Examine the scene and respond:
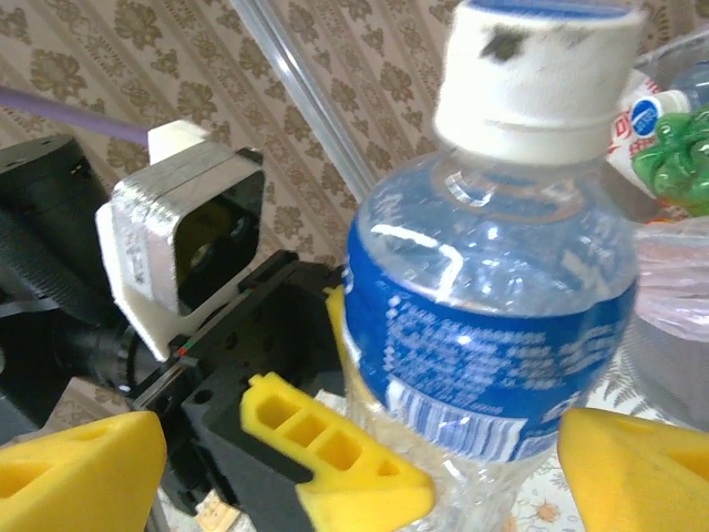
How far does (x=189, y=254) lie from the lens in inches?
5.15

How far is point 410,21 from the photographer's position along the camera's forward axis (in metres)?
0.571

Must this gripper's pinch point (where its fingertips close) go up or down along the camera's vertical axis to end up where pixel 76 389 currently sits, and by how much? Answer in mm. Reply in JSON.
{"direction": "down", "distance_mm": 163}

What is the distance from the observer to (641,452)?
0.069 meters

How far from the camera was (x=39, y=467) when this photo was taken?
0.070 m

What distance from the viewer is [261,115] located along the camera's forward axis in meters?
0.796

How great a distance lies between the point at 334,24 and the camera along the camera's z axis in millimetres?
670

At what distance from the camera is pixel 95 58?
632 millimetres

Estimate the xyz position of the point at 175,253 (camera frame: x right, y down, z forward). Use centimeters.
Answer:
(-5.2, -0.4, 12.2)

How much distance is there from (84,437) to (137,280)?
6.6 cm

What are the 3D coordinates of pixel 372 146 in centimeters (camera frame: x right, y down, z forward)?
(2.9, -23.2, 84.6)

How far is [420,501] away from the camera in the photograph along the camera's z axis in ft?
0.394

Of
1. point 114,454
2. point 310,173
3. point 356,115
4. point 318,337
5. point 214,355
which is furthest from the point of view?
point 310,173

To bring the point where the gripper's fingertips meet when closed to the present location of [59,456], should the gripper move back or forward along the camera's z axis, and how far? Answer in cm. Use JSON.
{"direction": "back", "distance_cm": 2.3}

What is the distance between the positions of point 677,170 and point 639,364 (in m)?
0.211

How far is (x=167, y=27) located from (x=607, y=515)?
0.815 m

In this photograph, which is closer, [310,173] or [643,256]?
[643,256]

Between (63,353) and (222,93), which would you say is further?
(222,93)

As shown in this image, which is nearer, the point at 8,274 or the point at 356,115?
the point at 8,274

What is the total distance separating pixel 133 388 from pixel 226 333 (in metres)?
0.060

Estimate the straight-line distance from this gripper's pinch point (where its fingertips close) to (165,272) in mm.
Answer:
76

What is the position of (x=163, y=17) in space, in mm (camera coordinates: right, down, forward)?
(-306, -391, 674)

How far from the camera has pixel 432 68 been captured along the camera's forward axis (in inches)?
23.84

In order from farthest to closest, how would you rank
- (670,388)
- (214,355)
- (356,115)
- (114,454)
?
(356,115), (670,388), (214,355), (114,454)

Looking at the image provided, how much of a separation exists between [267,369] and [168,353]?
0.133 ft

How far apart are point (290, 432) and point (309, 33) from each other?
0.741 m

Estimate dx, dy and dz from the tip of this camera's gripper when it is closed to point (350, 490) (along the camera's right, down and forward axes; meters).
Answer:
(-0.003, 0.025, 0.022)
